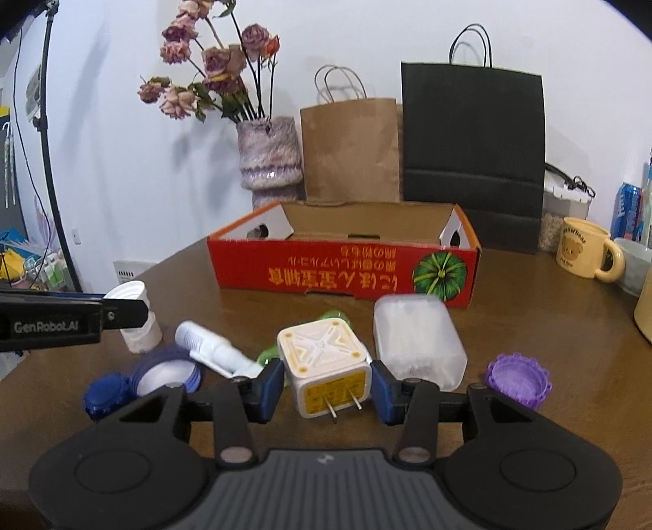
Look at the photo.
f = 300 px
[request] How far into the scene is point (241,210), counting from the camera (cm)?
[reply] Approximately 76.6 cm.
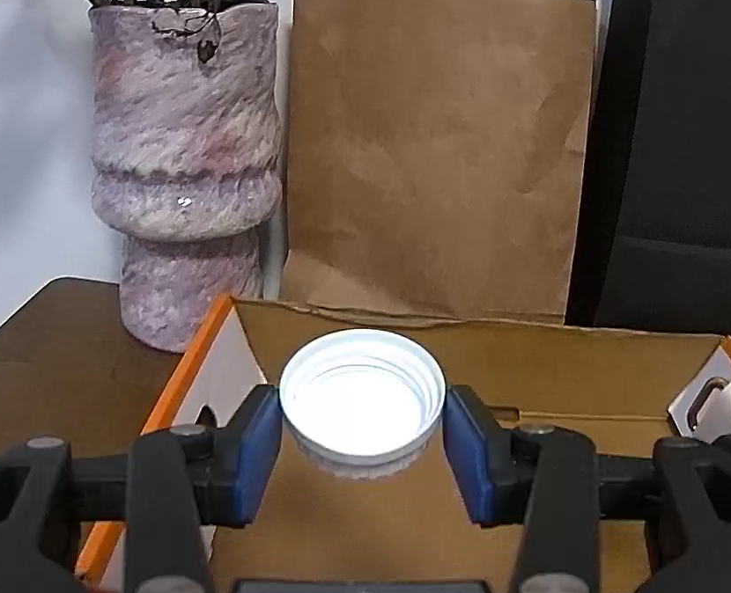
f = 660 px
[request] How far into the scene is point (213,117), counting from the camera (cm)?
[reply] Approximately 37.7 cm.
